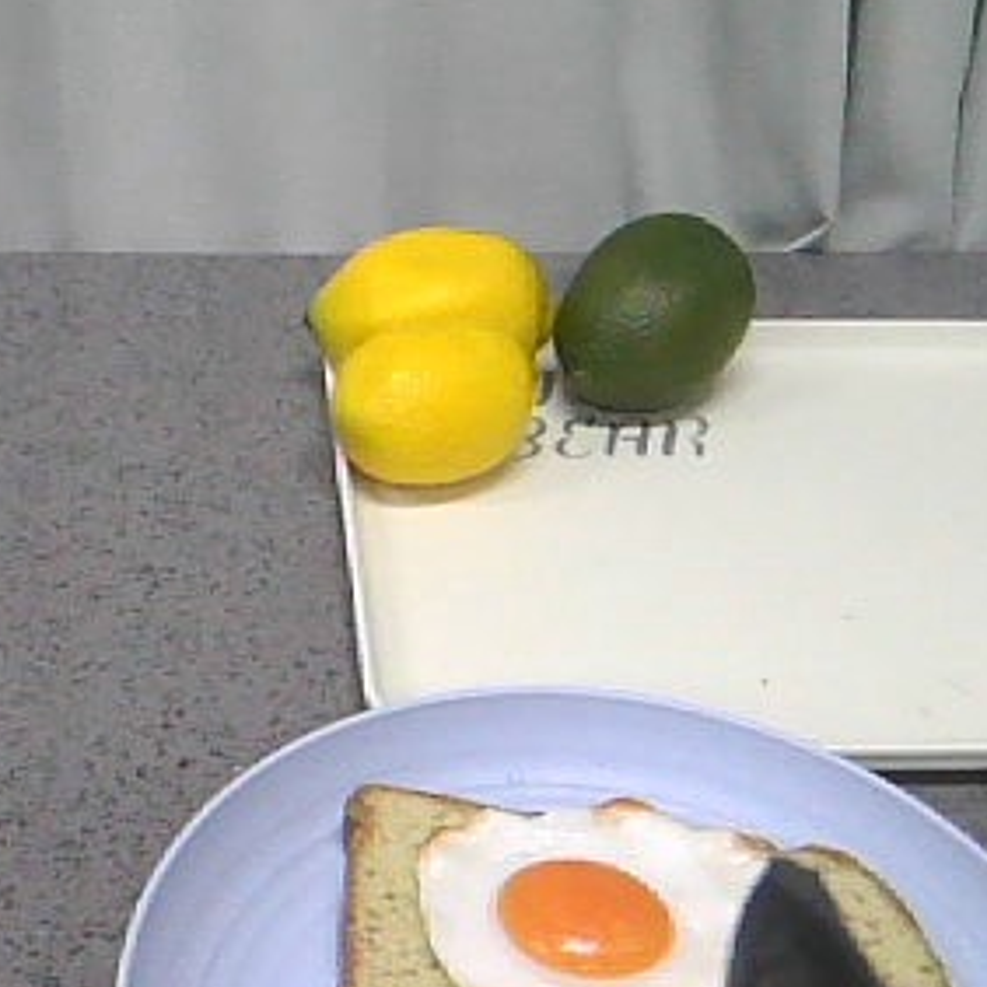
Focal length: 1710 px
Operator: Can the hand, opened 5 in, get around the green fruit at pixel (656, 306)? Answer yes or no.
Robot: Yes.
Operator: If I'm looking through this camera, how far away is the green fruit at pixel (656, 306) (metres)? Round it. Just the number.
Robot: 0.62
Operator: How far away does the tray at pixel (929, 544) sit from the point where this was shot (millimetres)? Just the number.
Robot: 587
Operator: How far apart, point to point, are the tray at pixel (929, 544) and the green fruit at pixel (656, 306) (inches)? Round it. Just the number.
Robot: 5
